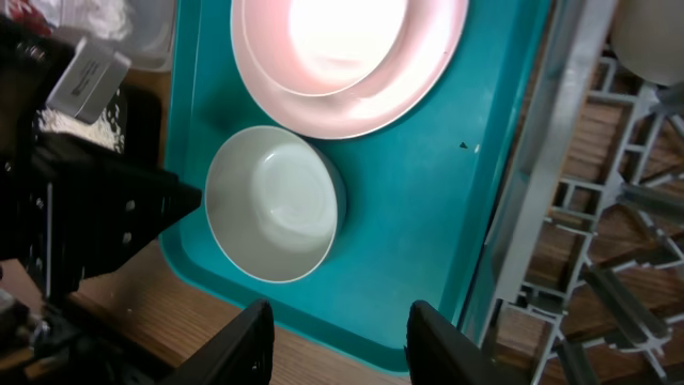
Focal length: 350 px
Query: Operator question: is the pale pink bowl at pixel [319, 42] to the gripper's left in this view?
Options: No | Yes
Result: Yes
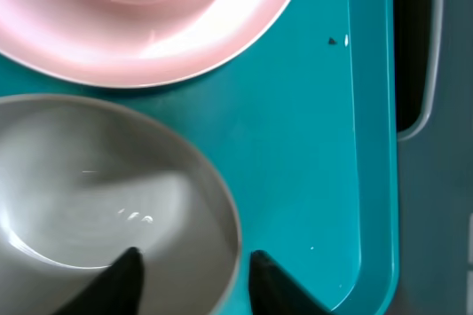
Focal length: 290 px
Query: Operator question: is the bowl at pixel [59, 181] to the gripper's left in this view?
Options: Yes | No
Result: Yes
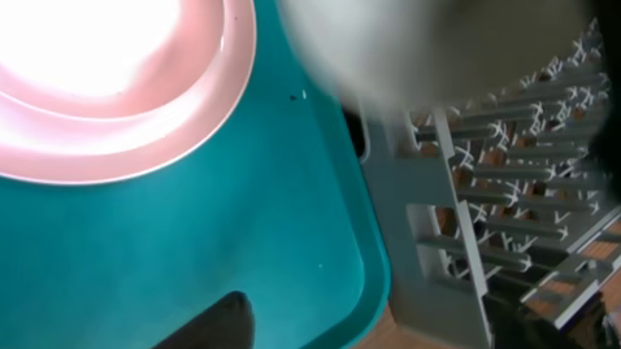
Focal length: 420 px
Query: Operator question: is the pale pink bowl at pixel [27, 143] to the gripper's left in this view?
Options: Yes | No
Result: Yes
